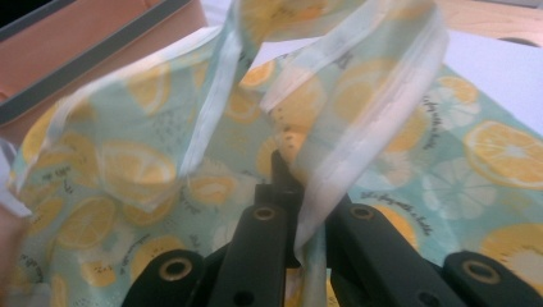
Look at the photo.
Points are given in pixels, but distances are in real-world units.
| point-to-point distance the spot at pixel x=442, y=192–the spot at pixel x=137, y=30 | 30.1 cm |
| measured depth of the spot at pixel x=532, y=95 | 22.3 cm |
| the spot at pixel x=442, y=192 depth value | 18.3 cm |
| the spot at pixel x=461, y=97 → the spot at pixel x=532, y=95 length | 7.6 cm |
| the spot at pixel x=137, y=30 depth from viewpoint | 27.5 cm |
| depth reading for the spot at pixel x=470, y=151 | 18.1 cm |
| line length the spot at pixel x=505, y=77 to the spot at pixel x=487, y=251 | 16.6 cm |
